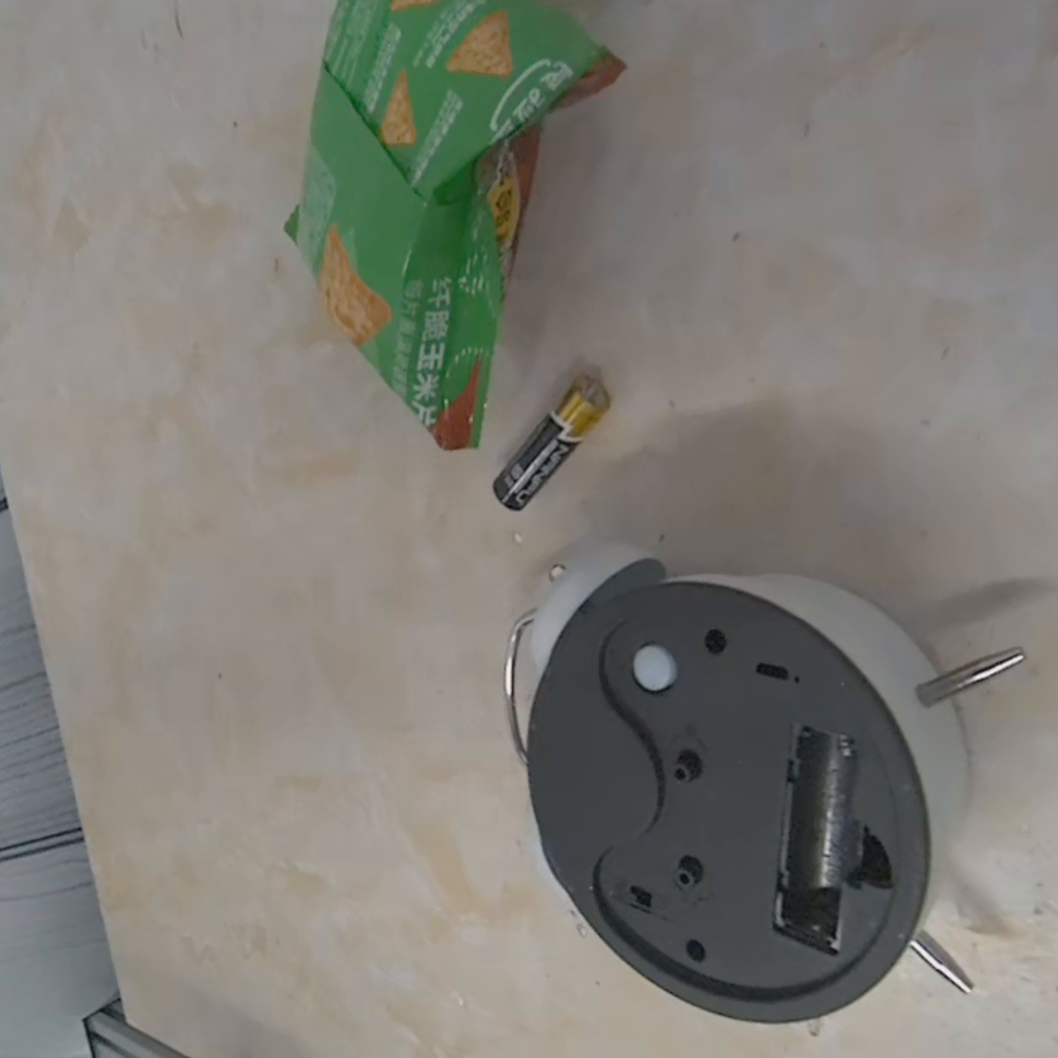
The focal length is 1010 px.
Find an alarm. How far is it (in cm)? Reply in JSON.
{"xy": [697, 806], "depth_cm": 28.1}
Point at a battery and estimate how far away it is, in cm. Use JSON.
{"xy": [556, 441], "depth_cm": 33.9}
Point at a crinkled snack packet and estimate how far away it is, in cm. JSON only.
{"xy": [414, 164], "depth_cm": 29.2}
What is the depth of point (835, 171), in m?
0.26
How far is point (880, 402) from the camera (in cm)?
26.9
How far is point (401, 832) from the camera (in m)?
0.46
